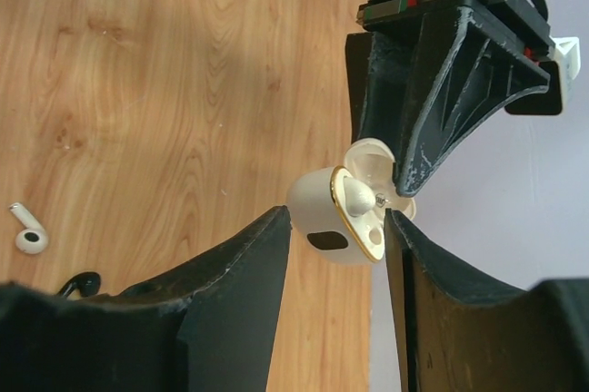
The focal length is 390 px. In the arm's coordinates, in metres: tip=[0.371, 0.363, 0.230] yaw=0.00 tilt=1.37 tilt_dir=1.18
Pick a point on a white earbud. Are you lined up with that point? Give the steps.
White earbud: pixel (32, 240)
Where the gripper would land, going straight down: (56, 241)
Error right in the picture ≈ -0.014 m
Error up in the picture ≈ 0.000 m
Picture right, in the arm's axes = (cos(yaw), sin(yaw)) = (cos(0.00), sin(0.00)) = (1.000, 0.000)
Picture up, in the arm's axes = (-sin(yaw), cos(yaw)) = (0.000, 1.000)
Move = error right · picture right + error up · picture up = -0.014 · (1.000, 0.000) + 0.000 · (0.000, 1.000) = (-0.014, 0.000) m
Goal = tip + move = (0.371, 0.363) + (-0.014, 0.000) = (0.357, 0.363) m
Distance to move = √((-0.014)² + 0.000²) = 0.014 m
Lined up (within 0.02 m)? 0.014 < 0.02, so yes
